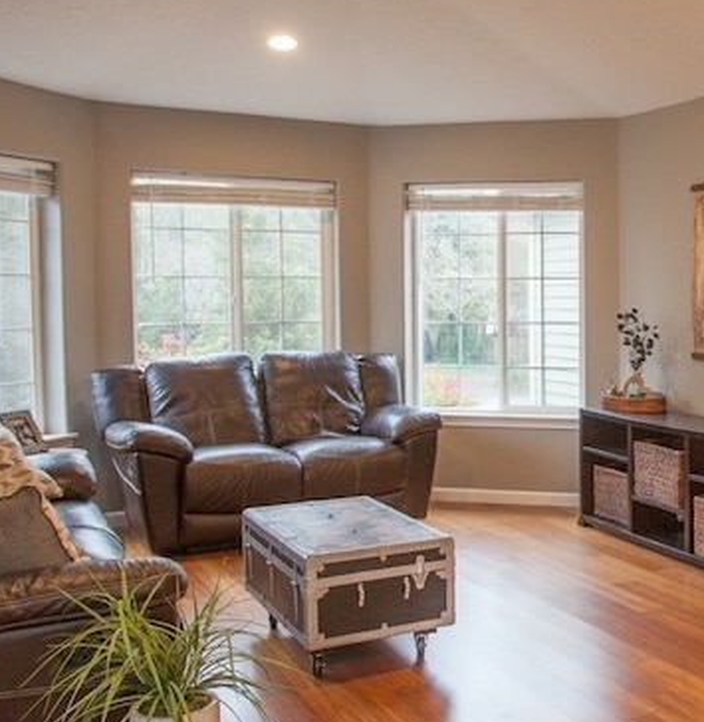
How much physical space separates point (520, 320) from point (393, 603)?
2.87 m

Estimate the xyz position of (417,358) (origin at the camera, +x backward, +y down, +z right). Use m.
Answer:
(-5.84, -0.03, 0.41)

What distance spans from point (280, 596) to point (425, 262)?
295 cm

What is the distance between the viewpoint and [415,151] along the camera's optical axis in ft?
18.4

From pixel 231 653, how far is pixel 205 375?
2.85 m

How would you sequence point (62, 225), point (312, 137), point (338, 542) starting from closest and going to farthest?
point (338, 542)
point (62, 225)
point (312, 137)

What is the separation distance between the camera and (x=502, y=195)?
5612 mm

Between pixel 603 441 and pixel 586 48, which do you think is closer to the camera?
pixel 586 48

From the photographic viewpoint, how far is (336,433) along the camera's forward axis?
203 inches

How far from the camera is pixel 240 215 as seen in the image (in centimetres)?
547

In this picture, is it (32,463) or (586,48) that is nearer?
(32,463)

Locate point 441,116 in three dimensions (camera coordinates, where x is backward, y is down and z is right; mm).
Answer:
(-5422, -1504, 543)

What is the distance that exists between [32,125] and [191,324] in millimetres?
1517

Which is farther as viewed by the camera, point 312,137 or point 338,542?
point 312,137

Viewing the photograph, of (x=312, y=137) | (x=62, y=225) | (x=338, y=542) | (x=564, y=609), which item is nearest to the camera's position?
(x=338, y=542)

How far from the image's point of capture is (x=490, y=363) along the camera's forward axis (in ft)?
19.0

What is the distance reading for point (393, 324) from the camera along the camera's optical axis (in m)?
5.77

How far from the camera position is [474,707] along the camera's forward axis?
3.04 meters

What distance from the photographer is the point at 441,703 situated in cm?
306

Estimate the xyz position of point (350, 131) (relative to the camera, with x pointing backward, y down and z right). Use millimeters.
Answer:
(-5638, -1472, -14)

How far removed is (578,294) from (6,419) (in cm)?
341

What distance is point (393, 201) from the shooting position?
5694 mm

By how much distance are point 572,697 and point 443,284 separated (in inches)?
122
